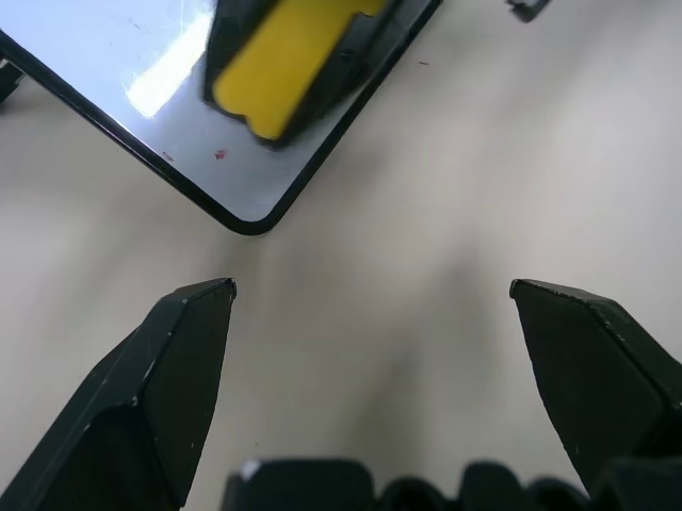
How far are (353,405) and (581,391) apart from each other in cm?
6.7

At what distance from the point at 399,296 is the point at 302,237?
0.131 ft

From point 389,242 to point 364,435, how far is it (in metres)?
0.063

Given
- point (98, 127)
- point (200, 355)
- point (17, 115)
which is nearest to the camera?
point (200, 355)

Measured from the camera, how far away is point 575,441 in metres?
0.078

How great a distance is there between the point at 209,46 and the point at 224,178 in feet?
0.131

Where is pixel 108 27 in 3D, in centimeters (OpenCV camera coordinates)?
(-7.1, -7.1, 12.6)

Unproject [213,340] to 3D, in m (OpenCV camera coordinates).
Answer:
(-0.027, 0.017, 0.088)

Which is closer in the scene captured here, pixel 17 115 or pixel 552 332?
pixel 552 332

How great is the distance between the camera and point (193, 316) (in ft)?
0.250

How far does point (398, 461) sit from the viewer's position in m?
0.118

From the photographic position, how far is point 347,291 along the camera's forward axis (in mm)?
141

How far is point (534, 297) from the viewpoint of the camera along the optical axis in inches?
3.71

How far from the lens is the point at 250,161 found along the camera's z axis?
144 millimetres

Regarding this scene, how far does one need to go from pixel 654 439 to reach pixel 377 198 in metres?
0.108

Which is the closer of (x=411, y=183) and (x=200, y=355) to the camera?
(x=200, y=355)

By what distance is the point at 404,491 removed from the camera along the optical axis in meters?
0.056

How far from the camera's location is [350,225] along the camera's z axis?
15.0cm

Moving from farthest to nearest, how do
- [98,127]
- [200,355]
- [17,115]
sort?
[17,115]
[98,127]
[200,355]

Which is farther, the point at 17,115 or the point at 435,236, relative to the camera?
the point at 17,115

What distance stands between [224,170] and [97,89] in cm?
4.3

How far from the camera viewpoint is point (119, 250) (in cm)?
15.3

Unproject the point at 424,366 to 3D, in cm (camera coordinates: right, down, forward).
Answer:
(2.5, 3.3, 12.7)
